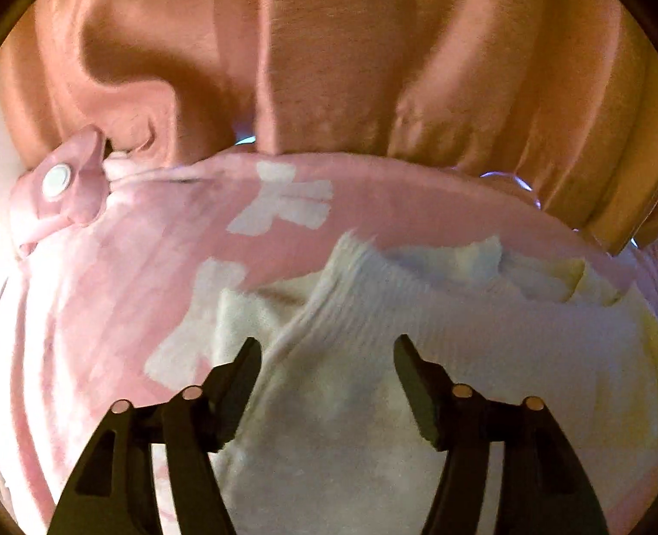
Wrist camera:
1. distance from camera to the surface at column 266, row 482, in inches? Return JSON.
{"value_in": 3.7}
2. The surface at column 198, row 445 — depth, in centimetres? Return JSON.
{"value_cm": 5.1}
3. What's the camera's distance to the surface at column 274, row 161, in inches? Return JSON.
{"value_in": 10.3}
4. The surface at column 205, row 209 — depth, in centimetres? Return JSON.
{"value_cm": 22.3}
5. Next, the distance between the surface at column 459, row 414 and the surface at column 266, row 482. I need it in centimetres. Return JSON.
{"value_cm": 9.7}
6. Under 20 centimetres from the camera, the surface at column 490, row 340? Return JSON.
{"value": true}
